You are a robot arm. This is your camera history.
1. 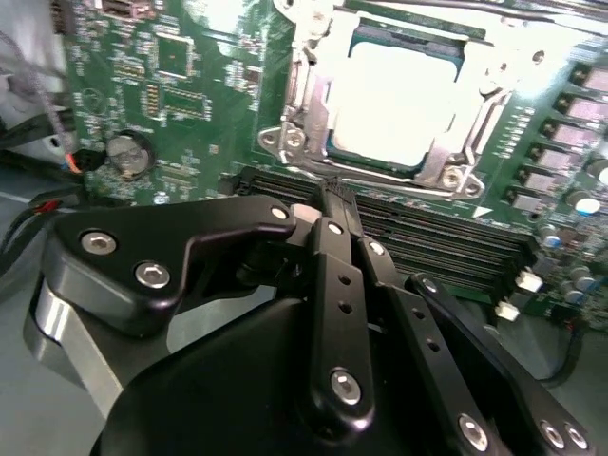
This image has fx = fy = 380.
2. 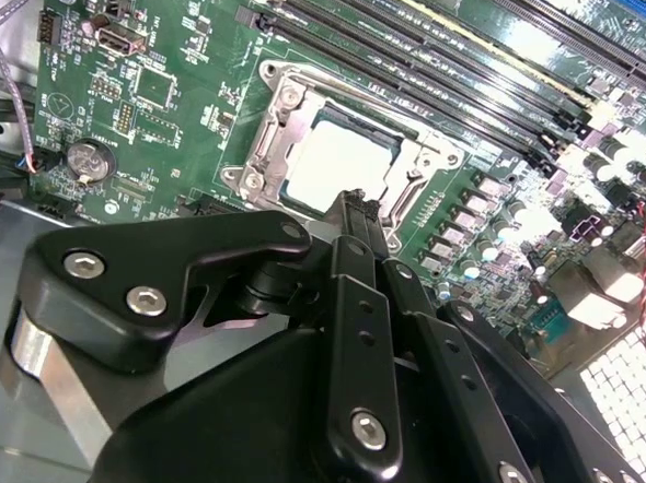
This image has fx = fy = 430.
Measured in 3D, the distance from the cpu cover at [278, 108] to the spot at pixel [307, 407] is 6 inches.
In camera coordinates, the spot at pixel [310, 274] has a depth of 4 inches.
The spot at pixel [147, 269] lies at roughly 3 inches from the camera.
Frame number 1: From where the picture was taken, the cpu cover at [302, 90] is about 6 inches away.
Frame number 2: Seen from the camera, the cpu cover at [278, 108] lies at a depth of 8 inches.
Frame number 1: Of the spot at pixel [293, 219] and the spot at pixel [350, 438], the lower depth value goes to the spot at pixel [350, 438].
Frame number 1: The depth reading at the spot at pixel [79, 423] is 5 inches.
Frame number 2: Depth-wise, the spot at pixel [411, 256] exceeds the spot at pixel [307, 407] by 7 inches.
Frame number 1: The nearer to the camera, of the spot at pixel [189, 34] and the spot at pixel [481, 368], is the spot at pixel [481, 368].
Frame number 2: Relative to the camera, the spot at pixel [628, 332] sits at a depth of 9 inches.
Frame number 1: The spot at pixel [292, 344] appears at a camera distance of 3 inches.
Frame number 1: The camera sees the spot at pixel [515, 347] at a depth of 7 inches.
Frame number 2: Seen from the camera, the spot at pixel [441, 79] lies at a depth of 7 inches.
